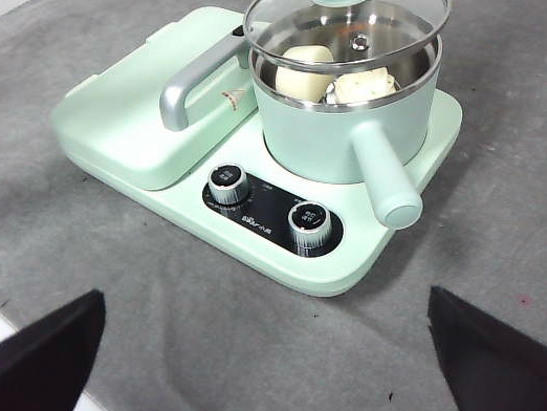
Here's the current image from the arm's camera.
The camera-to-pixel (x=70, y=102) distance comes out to 47.6 centimeters.
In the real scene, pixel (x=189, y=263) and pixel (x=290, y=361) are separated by 13.3 centimeters, point to point.
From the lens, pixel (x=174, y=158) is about 41.7 centimeters away.
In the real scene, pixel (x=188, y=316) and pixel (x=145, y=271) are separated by 6.7 centimeters, point to point.
